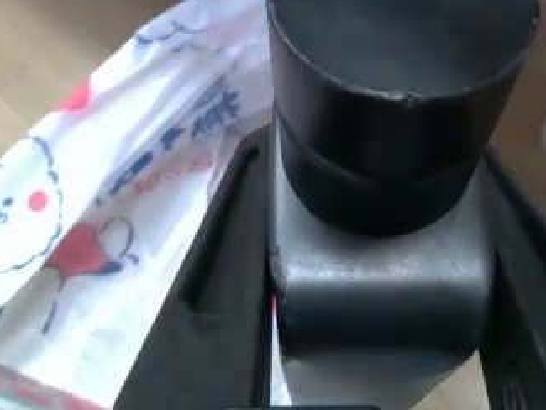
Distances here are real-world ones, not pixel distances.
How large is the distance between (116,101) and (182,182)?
57 millimetres

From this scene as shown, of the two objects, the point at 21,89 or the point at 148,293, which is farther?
the point at 21,89

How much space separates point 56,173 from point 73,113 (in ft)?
0.104

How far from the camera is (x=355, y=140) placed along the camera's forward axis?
0.065 meters

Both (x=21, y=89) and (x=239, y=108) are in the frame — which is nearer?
(x=239, y=108)

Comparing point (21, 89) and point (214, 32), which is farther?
point (21, 89)

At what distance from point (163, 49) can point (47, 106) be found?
156 millimetres

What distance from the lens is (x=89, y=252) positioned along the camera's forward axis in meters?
0.303

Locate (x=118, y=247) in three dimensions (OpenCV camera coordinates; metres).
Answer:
(-0.082, 0.022, 0.302)

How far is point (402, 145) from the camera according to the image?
63mm

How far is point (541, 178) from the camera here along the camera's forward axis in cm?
26.4

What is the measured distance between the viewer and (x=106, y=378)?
26.5 cm

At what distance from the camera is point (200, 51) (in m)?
0.294

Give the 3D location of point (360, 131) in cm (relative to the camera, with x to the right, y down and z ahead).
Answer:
(1.0, -0.9, 6.3)

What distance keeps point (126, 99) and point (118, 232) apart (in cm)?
7.3

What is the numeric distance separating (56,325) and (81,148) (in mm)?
90

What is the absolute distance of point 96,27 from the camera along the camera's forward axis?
17.67 inches

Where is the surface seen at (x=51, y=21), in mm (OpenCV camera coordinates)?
(-190, -159, 474)

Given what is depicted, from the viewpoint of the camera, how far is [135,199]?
0.312 metres

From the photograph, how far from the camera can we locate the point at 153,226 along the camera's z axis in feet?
0.991

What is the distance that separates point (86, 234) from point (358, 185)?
257 mm
